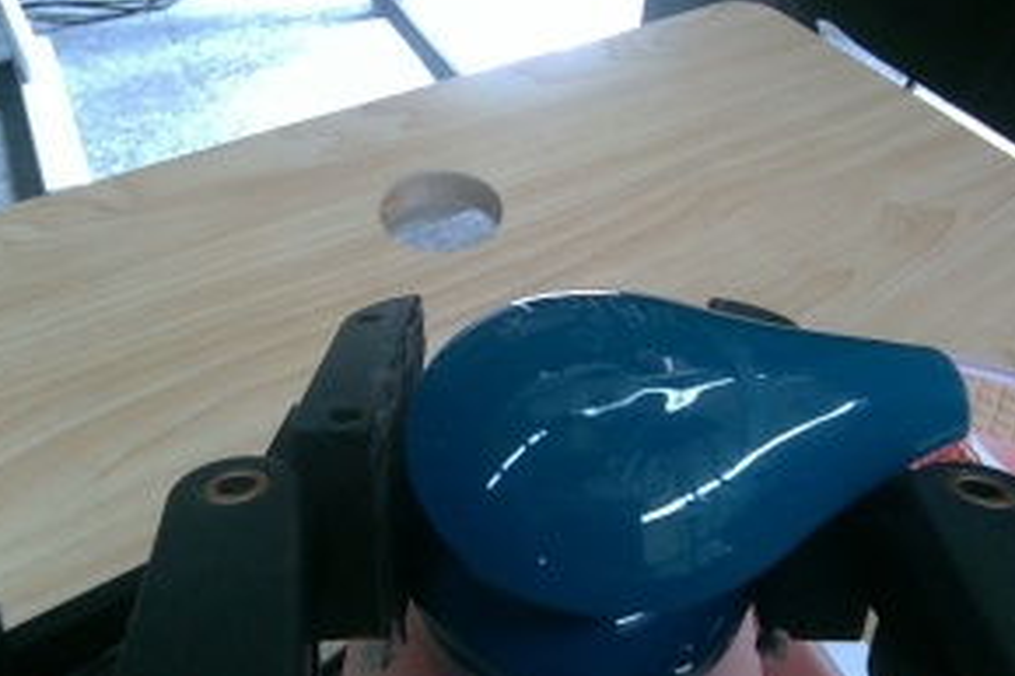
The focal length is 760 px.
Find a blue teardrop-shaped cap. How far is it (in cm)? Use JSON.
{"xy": [649, 432], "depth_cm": 7.4}
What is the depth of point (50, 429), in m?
0.24
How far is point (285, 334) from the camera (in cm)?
26.6
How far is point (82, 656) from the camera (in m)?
0.07
